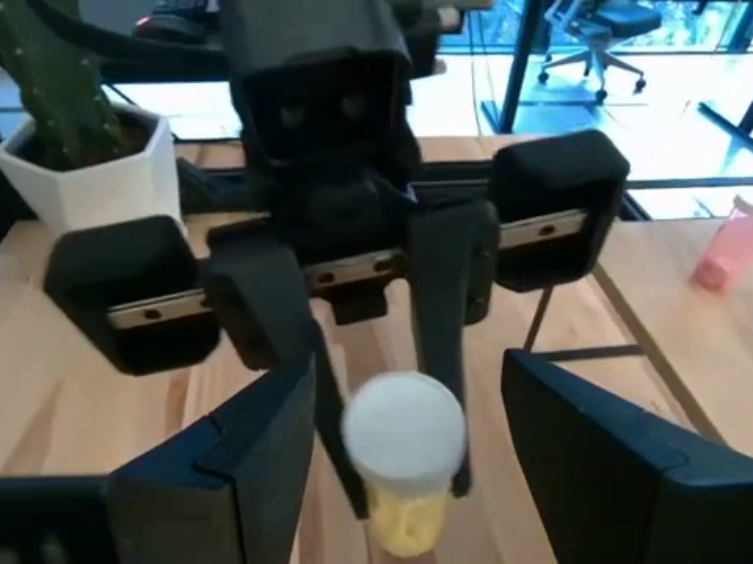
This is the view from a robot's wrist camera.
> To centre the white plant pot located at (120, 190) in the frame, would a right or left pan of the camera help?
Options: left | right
left
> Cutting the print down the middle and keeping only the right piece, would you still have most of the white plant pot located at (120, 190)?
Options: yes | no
no
